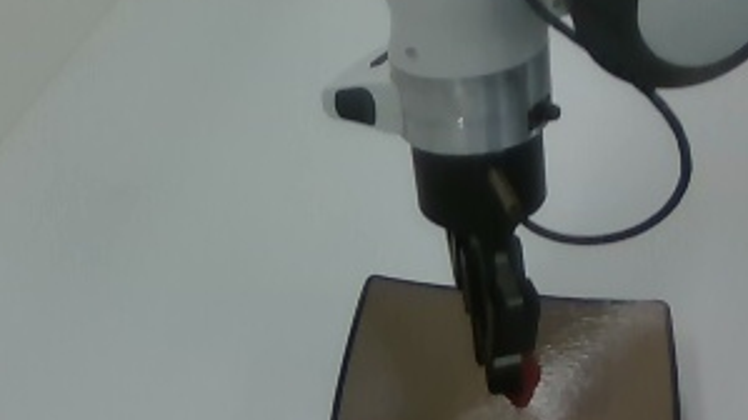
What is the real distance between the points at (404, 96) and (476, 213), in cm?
8.0
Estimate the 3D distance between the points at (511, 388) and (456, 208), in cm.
13.9
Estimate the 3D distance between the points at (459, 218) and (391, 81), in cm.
9.0
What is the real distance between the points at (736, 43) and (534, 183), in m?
0.17
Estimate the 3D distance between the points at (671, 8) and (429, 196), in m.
0.21
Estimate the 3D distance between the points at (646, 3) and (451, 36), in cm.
12.3
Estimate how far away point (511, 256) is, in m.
0.88
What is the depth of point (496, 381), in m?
0.94
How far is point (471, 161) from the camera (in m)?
0.87
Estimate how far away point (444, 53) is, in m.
0.81
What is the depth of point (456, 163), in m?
0.86
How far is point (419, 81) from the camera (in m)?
0.83
